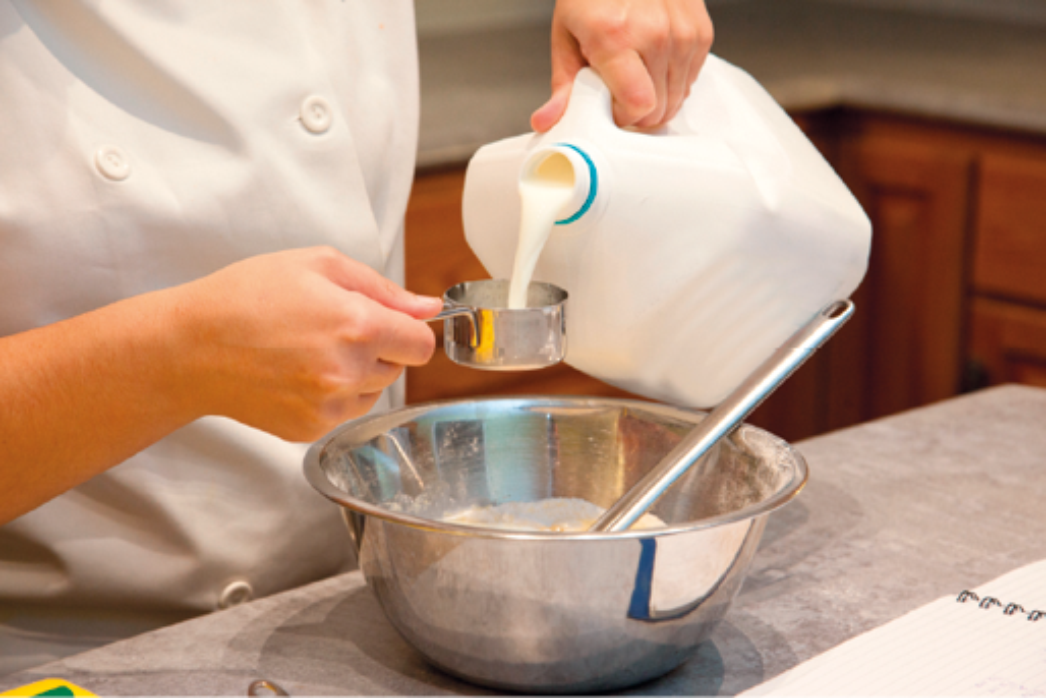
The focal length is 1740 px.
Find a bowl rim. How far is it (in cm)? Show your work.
Position in the image: (507, 534)
Opposite edges: (304, 469), (808, 477)
Span in the image = sqrt((808 - 304)^2 + (477 - 469)^2) = 504 px
Real span: about 26.3 cm
Distance from the camera = focal length * real span / span in the image = 1740 * 26.3 / 504 = 90.8 cm
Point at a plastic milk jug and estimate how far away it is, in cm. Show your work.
Position in the image: (674, 235)
Opposite edges: (467, 198), (865, 263)
Span in the image = sqrt((865 - 467)^2 + (263 - 198)^2) = 403 px
Real span: about 23.5 cm
Distance from the camera = focal length * real span / span in the image = 1740 * 23.5 / 403 = 101.5 cm
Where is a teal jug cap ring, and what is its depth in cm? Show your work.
Position in the image: (591, 186)
Opposite edges: (580, 216), (583, 151)
Span in the image = sqrt((583 - 580)^2 + (216 - 151)^2) = 65 px
Real span: about 3.6 cm
Distance from the camera = focal length * real span / span in the image = 1740 * 3.6 / 65 = 96.4 cm
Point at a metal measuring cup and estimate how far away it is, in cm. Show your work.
Position in the image: (503, 326)
Opposite edges: (430, 320), (564, 330)
Span in the image = sqrt((564 - 430)^2 + (330 - 320)^2) = 134 px
Real span: about 7.2 cm
Distance from the camera = focal length * real span / span in the image = 1740 * 7.2 / 134 = 93.5 cm
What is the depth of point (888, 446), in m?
1.269
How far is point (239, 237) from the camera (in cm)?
107.4
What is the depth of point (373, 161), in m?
1.158
